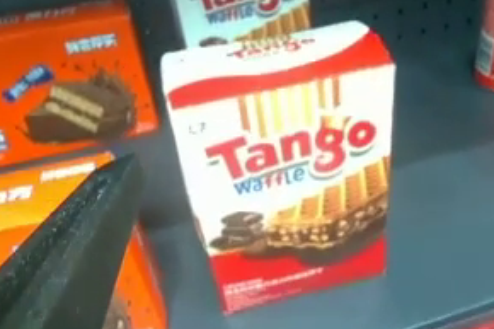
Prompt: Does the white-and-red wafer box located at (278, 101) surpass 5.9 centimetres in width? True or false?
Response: true

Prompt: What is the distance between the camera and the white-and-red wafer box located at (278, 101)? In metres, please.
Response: 0.235 metres

